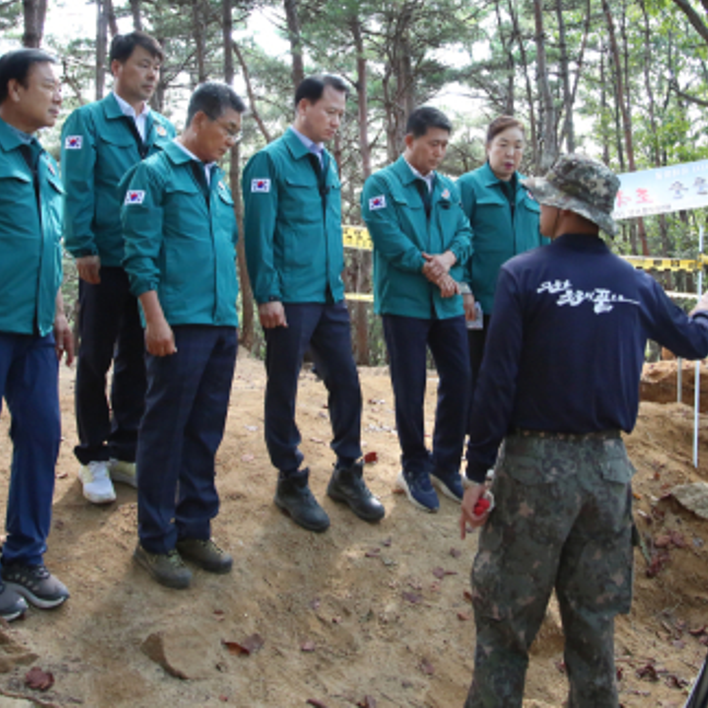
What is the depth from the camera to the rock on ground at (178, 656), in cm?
311.3
